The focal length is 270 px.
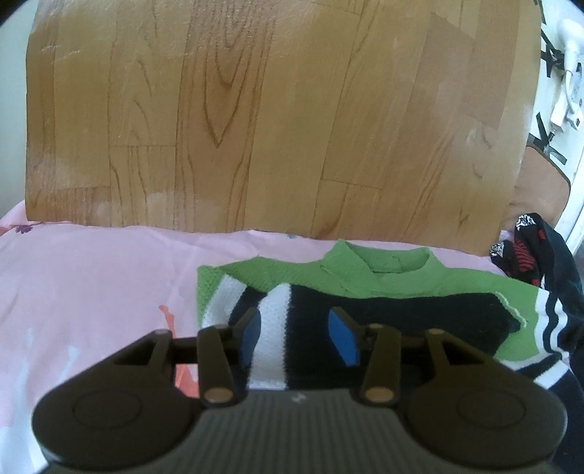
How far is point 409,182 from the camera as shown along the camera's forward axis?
1.107ft

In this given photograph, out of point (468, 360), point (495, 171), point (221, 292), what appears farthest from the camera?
point (495, 171)

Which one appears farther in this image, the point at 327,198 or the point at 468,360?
the point at 327,198

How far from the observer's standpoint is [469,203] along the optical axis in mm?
370

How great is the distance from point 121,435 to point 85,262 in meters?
0.25

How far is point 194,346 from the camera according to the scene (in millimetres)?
87

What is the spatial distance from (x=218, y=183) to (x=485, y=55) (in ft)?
1.34

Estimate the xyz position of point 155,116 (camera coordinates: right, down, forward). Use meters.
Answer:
(-0.154, -0.142, 0.236)

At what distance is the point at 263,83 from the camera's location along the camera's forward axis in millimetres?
243

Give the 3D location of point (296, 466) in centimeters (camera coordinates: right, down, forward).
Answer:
(-0.1, 3.8, 3.6)

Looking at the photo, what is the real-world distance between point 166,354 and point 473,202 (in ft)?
1.48

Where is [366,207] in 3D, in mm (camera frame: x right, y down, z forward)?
(89, -54, 349)

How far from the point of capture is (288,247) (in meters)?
0.31

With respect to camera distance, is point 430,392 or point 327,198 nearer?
point 430,392

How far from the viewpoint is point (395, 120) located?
287 mm

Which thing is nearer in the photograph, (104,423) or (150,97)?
(104,423)

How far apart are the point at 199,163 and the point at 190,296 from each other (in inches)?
5.93

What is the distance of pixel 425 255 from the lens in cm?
30.5

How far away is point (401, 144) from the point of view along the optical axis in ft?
1.00

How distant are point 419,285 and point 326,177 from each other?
164mm

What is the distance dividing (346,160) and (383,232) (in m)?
0.12

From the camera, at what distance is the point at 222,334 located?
9.6cm

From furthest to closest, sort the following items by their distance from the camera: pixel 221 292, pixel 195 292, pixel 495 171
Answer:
pixel 495 171
pixel 195 292
pixel 221 292
